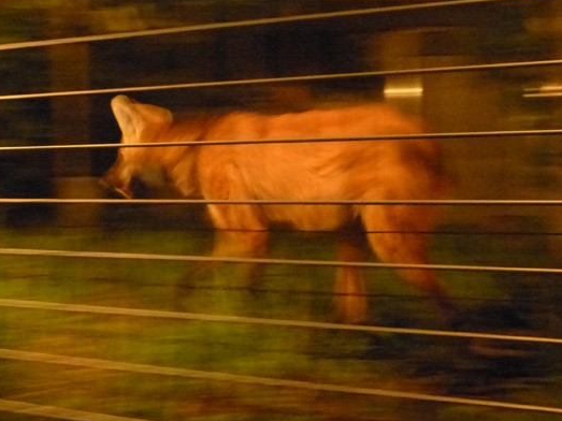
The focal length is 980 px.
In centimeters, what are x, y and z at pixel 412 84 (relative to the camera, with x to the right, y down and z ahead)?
(48, -46, 356)

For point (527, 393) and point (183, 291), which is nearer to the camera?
point (527, 393)

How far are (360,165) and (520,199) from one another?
670mm

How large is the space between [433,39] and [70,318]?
1.87m

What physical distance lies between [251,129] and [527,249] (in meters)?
1.17

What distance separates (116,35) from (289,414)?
164cm

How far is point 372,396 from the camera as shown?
3311mm

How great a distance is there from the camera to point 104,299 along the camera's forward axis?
4102 mm

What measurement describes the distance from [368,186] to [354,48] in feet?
1.79

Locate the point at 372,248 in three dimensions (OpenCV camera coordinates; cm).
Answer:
(34, 14, 370)

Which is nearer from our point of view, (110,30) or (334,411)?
(334,411)

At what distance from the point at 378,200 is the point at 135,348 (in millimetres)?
1135

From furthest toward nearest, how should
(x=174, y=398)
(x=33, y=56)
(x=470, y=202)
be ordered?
1. (x=33, y=56)
2. (x=174, y=398)
3. (x=470, y=202)

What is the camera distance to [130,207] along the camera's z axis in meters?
4.11

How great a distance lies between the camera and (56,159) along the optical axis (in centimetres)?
429

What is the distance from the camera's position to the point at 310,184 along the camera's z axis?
155 inches

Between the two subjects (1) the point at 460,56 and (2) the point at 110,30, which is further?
(2) the point at 110,30

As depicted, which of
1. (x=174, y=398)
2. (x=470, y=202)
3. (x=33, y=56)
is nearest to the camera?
(x=470, y=202)

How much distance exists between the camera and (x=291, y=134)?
12.6 feet

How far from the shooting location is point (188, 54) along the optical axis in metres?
3.92

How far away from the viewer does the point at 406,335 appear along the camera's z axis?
3633 millimetres

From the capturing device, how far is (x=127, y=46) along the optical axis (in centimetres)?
406

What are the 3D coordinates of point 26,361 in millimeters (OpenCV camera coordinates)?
(-1049, 622, 4037)
